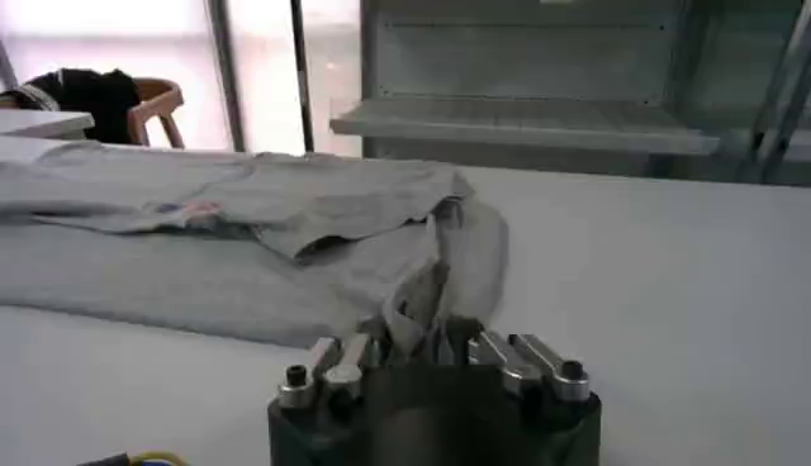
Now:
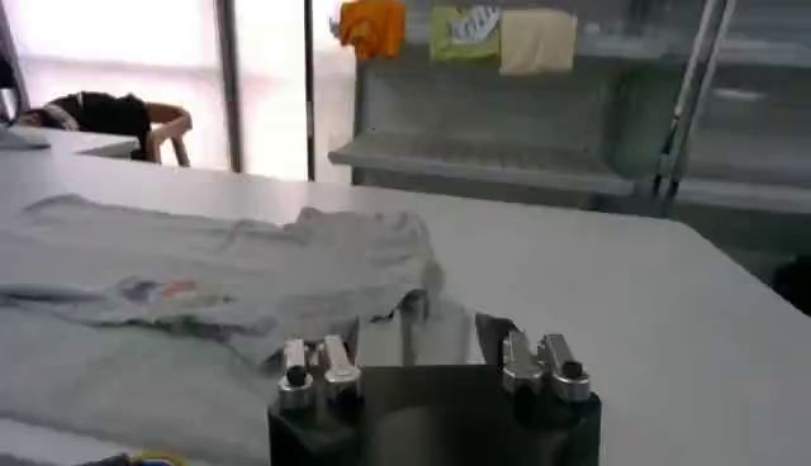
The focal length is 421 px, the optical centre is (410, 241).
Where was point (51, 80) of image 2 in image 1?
[35, 59]
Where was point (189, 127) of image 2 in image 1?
[181, 102]
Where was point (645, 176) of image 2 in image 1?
[733, 131]
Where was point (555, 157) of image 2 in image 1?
[609, 112]
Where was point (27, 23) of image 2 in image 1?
out of view
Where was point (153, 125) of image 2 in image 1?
[143, 102]
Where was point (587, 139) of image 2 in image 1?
[646, 89]
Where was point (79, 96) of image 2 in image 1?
[59, 74]
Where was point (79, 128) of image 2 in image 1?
[60, 108]
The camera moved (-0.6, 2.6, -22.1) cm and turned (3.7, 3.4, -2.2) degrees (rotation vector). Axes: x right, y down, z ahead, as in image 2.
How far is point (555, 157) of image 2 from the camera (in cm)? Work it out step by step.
In image 1: (609, 112)
Lens distortion: small
Corrected for the turn = (609, 112) rotated by (-3.7, -3.4, 2.2) degrees = (580, 151)
Parallax in x = 580 - 555 = 25 px
Pixels from centre = 580 - 410 = 170 px
Depth = (focal length × move right - pixels from centre × move ahead) / parallax = (421 × (-0.6) - 170 × (-22.1)) / 25 = (-252.6 - (-3757)) / 25 = 3504.4 / 25 = 140.2 cm
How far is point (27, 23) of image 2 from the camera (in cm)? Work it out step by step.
In image 1: out of view, so can't triangulate
Depth ≈ 199.7 cm
